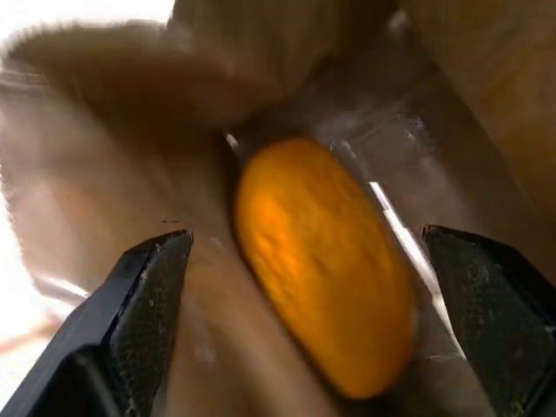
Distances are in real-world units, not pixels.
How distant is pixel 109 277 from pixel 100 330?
14 millimetres

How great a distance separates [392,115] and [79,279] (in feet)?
0.468

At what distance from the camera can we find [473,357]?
0.252ft

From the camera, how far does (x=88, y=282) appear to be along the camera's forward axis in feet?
0.262

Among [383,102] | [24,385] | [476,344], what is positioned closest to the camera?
[24,385]

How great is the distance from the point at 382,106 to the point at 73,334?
15.2 centimetres

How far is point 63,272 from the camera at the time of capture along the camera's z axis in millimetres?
80

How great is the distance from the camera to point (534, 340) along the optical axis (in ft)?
0.199

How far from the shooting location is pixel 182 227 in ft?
0.395

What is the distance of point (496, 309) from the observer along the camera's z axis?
0.232ft

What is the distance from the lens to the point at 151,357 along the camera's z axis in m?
0.071

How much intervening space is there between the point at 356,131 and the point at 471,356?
115 millimetres

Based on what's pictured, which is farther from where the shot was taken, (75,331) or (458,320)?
(458,320)

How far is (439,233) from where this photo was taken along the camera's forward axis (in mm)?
94

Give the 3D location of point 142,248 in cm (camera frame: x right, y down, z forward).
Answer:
(-2.9, 1.0, 7.9)

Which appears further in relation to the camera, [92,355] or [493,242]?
[493,242]

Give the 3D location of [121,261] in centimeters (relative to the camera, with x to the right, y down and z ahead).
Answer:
(-3.2, 1.2, 7.4)

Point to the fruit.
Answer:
(322,261)
